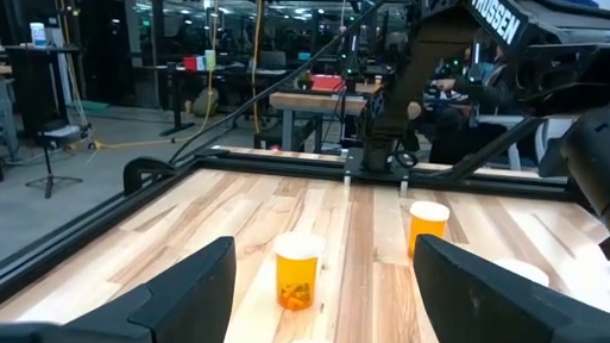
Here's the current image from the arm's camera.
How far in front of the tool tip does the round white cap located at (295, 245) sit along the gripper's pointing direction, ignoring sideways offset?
24 centimetres
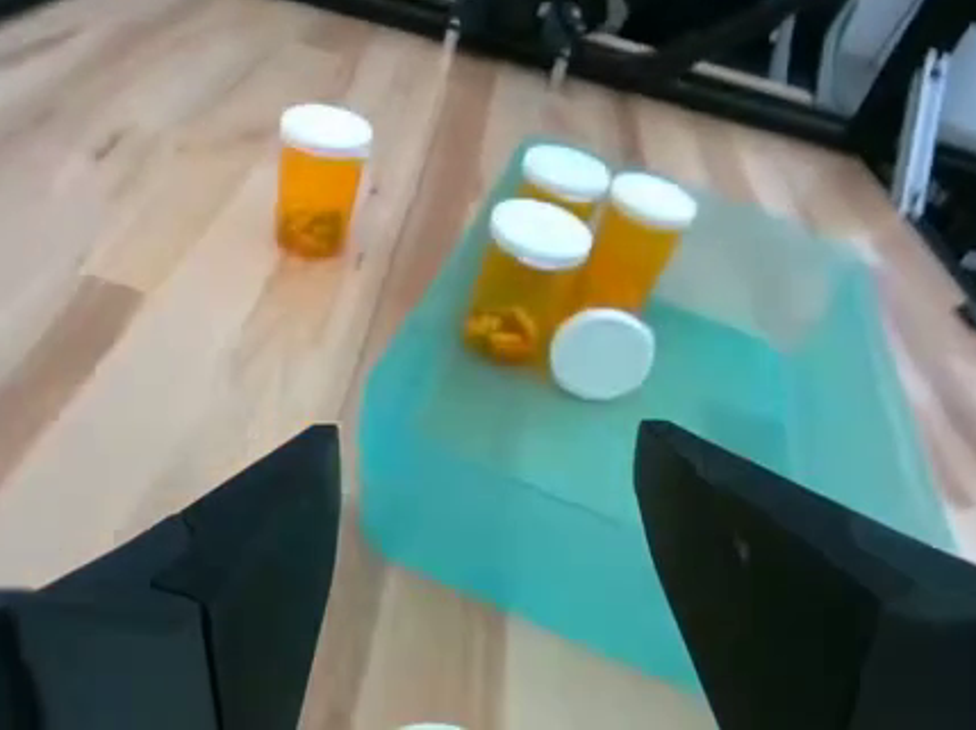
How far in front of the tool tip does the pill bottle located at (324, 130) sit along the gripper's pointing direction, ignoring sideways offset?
27 centimetres
